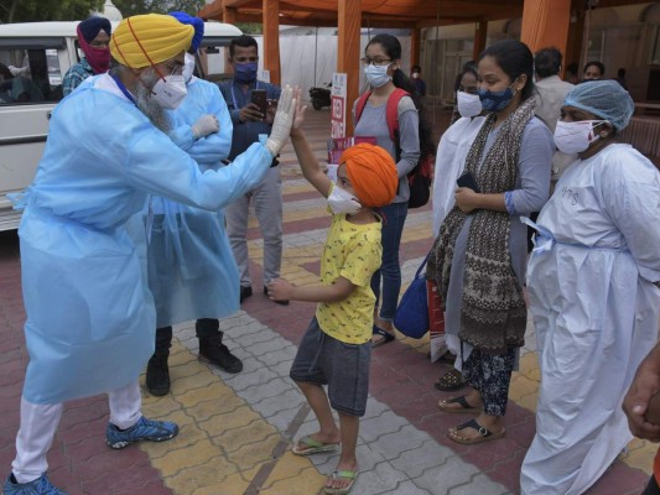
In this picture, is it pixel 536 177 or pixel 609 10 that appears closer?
pixel 536 177

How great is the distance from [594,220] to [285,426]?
1767 mm

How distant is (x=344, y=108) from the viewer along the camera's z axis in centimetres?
839

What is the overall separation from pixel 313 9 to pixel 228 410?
494 inches

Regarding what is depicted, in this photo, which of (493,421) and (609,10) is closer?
(493,421)

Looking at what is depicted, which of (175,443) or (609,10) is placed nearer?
(175,443)

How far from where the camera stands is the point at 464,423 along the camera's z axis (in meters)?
2.89

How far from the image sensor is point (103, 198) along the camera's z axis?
6.99 feet

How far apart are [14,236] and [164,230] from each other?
4352 millimetres

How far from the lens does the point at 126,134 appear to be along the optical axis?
78.4 inches

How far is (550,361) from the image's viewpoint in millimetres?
2305

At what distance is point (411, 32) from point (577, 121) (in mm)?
20026

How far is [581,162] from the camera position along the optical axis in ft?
7.61

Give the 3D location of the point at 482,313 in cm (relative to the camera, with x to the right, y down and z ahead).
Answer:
(68, 30, 263)

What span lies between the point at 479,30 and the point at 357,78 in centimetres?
1105

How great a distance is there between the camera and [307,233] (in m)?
6.35

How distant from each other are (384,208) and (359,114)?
65 centimetres

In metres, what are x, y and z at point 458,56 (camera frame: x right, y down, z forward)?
(4.62, -6.86, 20.99)

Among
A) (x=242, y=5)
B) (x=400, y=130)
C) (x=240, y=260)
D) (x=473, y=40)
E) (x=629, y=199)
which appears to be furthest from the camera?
(x=473, y=40)

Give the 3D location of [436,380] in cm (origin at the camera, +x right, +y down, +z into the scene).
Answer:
(62, 78, 343)

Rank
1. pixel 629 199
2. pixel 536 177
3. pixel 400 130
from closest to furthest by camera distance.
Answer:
pixel 629 199, pixel 536 177, pixel 400 130

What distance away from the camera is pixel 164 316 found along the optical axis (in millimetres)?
3107

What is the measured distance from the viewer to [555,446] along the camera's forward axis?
230cm
